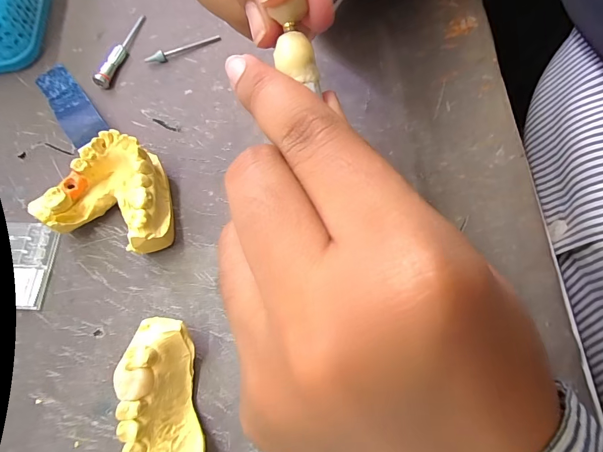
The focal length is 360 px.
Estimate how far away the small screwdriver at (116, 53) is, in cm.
22.9
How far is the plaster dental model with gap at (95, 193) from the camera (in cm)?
18.4
